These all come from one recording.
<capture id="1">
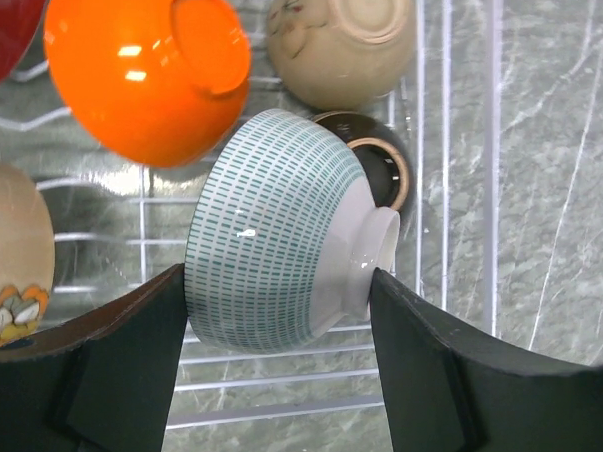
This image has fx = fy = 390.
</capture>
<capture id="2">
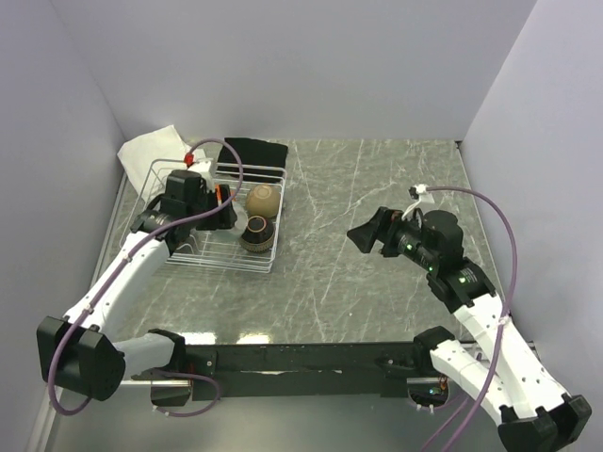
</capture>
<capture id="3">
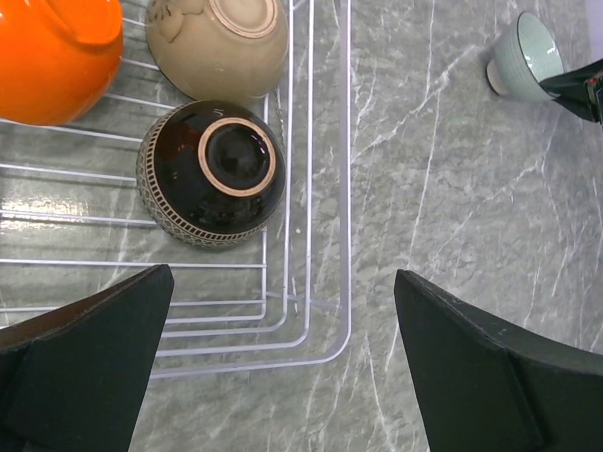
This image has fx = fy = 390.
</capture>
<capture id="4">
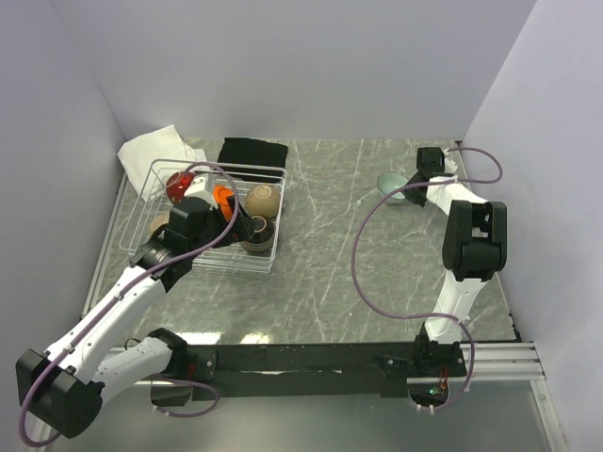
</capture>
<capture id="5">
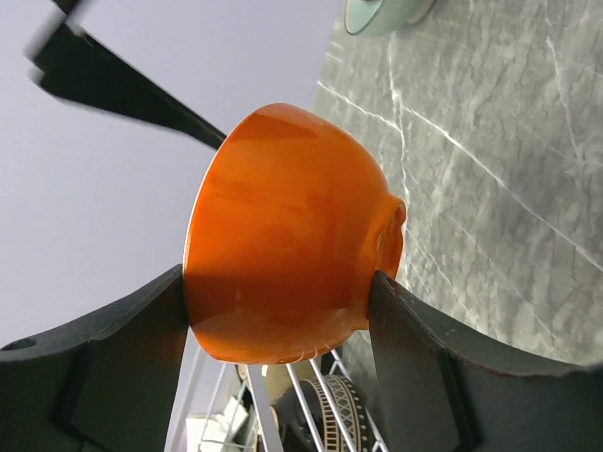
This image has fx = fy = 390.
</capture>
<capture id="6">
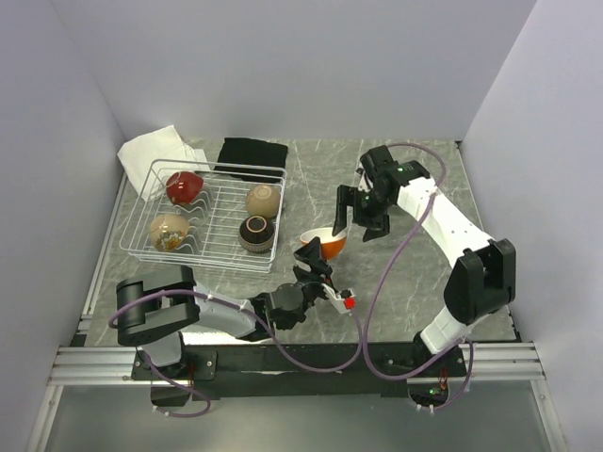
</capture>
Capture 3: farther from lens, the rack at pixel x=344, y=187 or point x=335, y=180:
point x=335, y=180
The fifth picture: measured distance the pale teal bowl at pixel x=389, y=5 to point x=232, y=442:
0.60 m
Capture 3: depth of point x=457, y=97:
0.49 m
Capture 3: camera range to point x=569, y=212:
0.59 m
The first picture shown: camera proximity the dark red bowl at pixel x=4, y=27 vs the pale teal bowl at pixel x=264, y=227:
the pale teal bowl
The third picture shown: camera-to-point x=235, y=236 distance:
0.28 m
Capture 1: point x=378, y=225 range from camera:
0.15 m
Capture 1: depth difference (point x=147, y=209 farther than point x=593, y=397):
0.25 m
